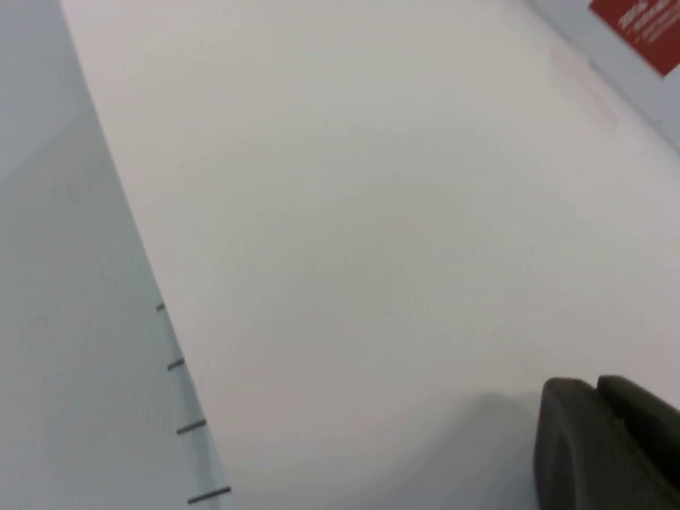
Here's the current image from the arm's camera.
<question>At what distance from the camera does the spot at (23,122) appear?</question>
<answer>49.1 centimetres.</answer>
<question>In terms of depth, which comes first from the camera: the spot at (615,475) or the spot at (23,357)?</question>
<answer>The spot at (615,475).</answer>
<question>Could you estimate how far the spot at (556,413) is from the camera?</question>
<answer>10.2 centimetres.</answer>
